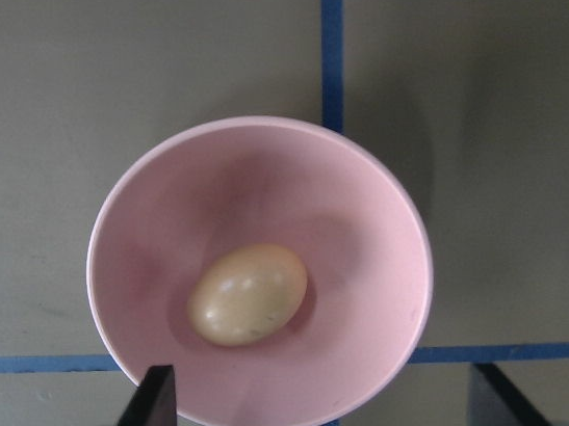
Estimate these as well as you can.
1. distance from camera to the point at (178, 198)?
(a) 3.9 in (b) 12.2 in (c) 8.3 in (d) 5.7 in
(c) 8.3 in
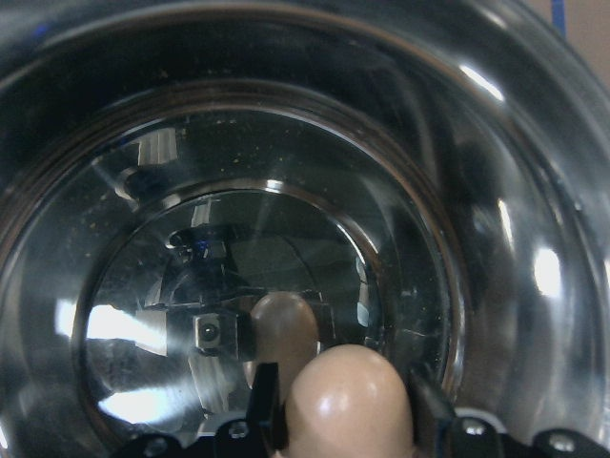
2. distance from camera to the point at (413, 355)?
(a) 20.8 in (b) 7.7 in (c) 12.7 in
(b) 7.7 in
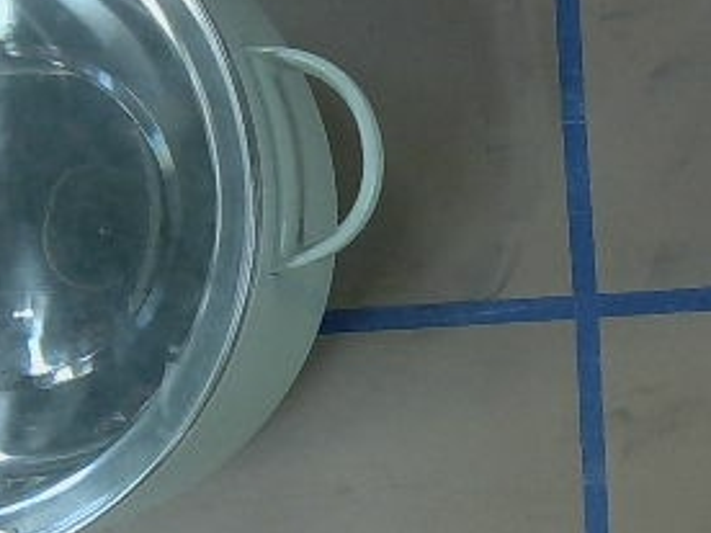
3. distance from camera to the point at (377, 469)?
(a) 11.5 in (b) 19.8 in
(b) 19.8 in
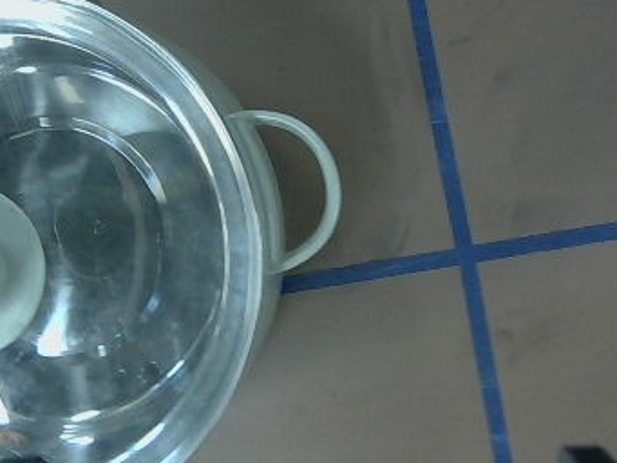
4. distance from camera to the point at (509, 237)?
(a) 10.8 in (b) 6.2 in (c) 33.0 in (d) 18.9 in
(d) 18.9 in
